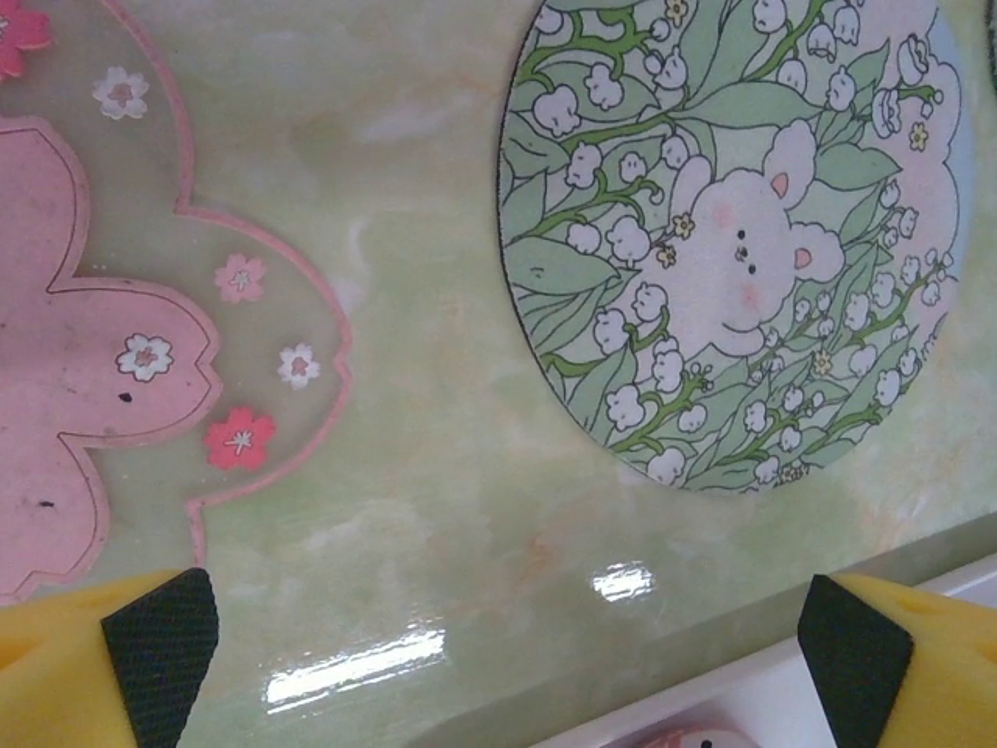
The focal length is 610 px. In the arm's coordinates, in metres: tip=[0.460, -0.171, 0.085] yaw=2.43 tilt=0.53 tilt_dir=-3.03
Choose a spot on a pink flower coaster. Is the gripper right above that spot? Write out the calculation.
Pink flower coaster: pixel (63, 405)
Going straight down, the gripper lands at: (410, 456)
Offset right in the image ~ -0.074 m
Offset up in the image ~ 0.018 m
Image right, in the arm's axes = (cos(yaw), sin(yaw)) = (cos(2.43), sin(2.43)) = (-0.757, 0.653)
Image up, in the arm's axes = (-sin(yaw), cos(yaw)) = (-0.653, -0.757)
Move = offset right * image right + offset up * image up = -0.074 * (-0.757, 0.653) + 0.018 * (-0.653, -0.757) = (0.044, -0.062) m
New position = tip + move = (0.460, -0.171) + (0.044, -0.062) = (0.504, -0.233) m
Distance to move = sqrt(0.044**2 + (-0.062)**2) = 0.076 m
Lined up (within 0.02 m)? 0.076 >= 0.02, so no
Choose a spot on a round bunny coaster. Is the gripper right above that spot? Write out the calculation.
Round bunny coaster: pixel (732, 234)
Going straight down, the gripper lands at: (410, 456)
Offset right in the image ~ 0.097 m
Offset up in the image ~ 0.061 m
Image right, in the arm's axes = (cos(yaw), sin(yaw)) = (cos(2.43), sin(2.43)) = (-0.757, 0.653)
Image up, in the arm's axes = (-sin(yaw), cos(yaw)) = (-0.653, -0.757)
Move = offset right * image right + offset up * image up = 0.097 * (-0.757, 0.653) + 0.061 * (-0.653, -0.757) = (-0.113, 0.017) m
New position = tip + move = (0.460, -0.171) + (-0.113, 0.017) = (0.347, -0.154) m
Distance to move = sqrt((-0.113)**2 + 0.017**2) = 0.114 m
Lined up (within 0.02 m)? 0.114 >= 0.02, so no
